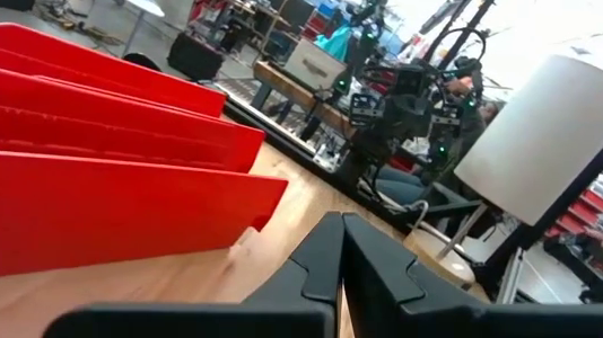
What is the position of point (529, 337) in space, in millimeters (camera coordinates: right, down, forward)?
(22, 17, 35)

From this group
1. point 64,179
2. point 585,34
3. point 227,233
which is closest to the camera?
point 64,179

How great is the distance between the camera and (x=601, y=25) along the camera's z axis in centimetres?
347.1

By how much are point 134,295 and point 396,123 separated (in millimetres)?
447

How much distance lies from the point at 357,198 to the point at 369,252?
0.68 metres

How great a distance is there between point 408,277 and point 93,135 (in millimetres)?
320

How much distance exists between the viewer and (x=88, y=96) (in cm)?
29.1

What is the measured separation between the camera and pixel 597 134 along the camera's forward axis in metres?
0.53

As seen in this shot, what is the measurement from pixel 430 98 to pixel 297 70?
4.642ft

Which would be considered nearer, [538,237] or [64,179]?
[64,179]

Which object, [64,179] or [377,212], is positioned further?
[377,212]

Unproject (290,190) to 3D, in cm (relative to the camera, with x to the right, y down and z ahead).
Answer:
(-1.8, 3.7, 61.7)

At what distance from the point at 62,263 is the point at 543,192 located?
2.060 feet

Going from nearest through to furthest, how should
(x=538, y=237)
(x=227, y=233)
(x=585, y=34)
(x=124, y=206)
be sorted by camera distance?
(x=124, y=206), (x=227, y=233), (x=538, y=237), (x=585, y=34)

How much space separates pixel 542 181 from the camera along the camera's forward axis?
558mm

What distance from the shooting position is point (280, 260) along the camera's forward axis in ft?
1.38

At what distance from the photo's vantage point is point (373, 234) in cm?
8.7

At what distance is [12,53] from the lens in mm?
328

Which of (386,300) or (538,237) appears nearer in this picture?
(386,300)

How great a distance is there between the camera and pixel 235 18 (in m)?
4.70

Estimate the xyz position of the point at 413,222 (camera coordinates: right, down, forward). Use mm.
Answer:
(231, 110, 744)

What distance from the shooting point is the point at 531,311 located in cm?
3.5

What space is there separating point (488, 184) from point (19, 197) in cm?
59.8
